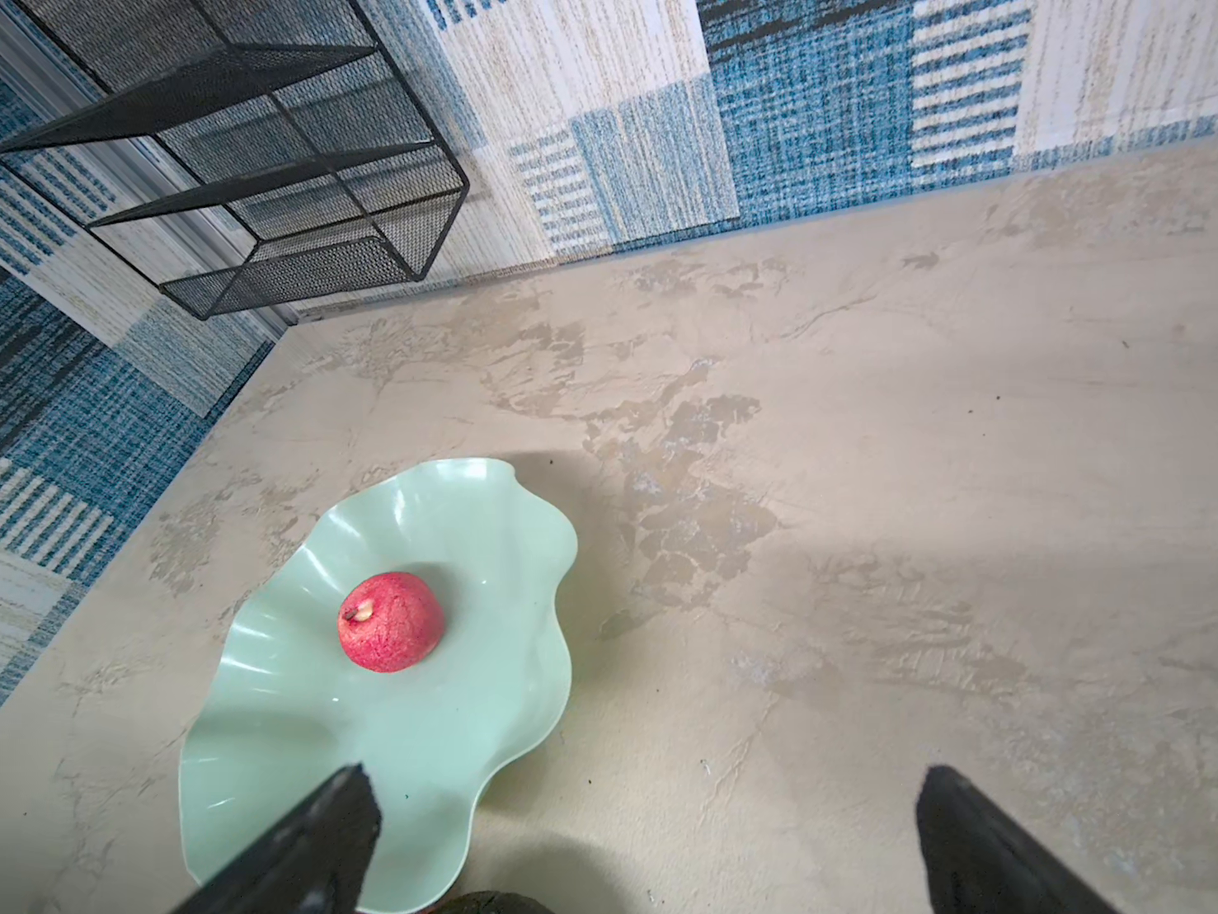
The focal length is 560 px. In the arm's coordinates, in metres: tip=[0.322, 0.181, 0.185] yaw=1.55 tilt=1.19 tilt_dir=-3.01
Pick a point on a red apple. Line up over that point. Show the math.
Red apple: pixel (387, 620)
Where the gripper would land: (795, 902)
Gap right in the image ≈ -0.199 m
Gap up in the image ≈ 0.127 m
Image right, in the arm's axes = (cos(yaw), sin(yaw)) = (cos(1.55), sin(1.55)) = (0.021, 1.000)
Image up, in the arm's axes = (-sin(yaw), cos(yaw)) = (-1.000, 0.021)
Move = gap right × image right + gap up × image up = -0.199 × (0.021, 1.000) + 0.127 × (-1.000, 0.021) = (-0.131, -0.196) m
New position = tip + move = (0.322, 0.181) + (-0.131, -0.196) = (0.191, -0.015) m
Length of the move = √((-0.131)² + (-0.196)²) = 0.236 m
Lined up already (within 0.02 m)? 0.236 ≥ 0.02, so no
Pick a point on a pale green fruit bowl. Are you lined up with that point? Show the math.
Pale green fruit bowl: pixel (300, 713)
Where the gripper would land: (795, 902)
Gap right in the image ≈ -0.269 m
Gap up in the image ≈ 0.094 m
Image right, in the arm's axes = (cos(yaw), sin(yaw)) = (cos(1.55), sin(1.55)) = (0.021, 1.000)
Image up, in the arm's axes = (-sin(yaw), cos(yaw)) = (-1.000, 0.021)
Move = gap right × image right + gap up × image up = -0.269 × (0.021, 1.000) + 0.094 × (-1.000, 0.021) = (-0.100, -0.267) m
New position = tip + move = (0.322, 0.181) + (-0.100, -0.267) = (0.222, -0.086) m
Length of the move = √((-0.100)² + (-0.267)²) = 0.285 m
Lined up (within 0.02 m)? 0.285 ≥ 0.02, so no
